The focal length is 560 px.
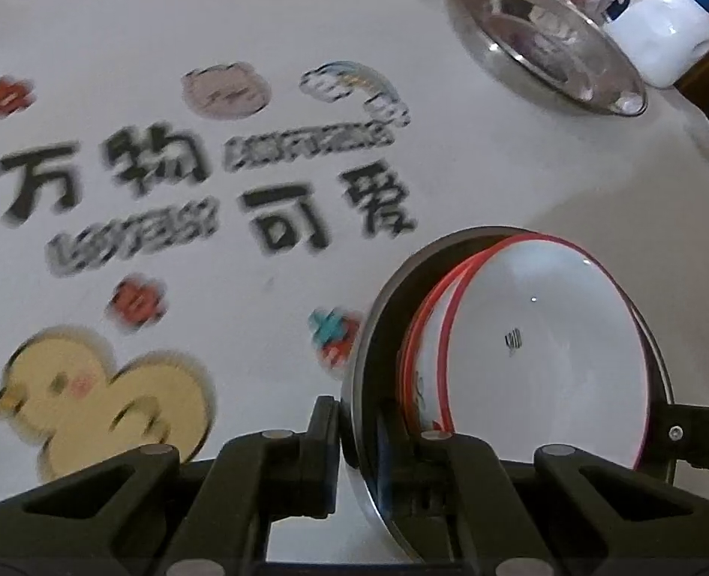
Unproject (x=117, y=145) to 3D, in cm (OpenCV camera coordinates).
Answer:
(-9.6, -5.7, 21.0)

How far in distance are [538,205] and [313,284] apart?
15.2 centimetres

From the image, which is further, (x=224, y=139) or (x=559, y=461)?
(x=224, y=139)

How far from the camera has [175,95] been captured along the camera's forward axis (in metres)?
0.233

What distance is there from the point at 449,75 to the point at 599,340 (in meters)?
0.209

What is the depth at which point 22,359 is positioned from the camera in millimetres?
162

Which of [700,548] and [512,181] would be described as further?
[512,181]

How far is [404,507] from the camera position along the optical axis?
0.105 meters

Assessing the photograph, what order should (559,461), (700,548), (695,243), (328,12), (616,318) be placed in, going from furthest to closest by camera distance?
1. (695,243)
2. (328,12)
3. (616,318)
4. (559,461)
5. (700,548)

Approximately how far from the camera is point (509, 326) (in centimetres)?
18.0

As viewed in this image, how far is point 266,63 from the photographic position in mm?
264

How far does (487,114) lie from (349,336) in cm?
18.0

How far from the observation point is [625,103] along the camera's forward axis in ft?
1.136

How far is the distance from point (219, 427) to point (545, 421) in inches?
4.32

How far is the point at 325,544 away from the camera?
18.0cm

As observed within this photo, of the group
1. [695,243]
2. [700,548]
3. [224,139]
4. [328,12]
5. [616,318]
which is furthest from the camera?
[695,243]

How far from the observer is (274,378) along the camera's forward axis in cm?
19.9

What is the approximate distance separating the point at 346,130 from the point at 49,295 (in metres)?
0.158

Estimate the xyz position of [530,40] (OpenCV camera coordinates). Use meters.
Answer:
(0.130, -0.183, 0.374)

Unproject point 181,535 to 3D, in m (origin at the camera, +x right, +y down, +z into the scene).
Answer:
(-0.023, 0.033, 0.067)

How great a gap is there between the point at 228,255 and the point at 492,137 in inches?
7.11

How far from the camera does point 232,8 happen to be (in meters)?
0.272

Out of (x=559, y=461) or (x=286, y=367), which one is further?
(x=286, y=367)
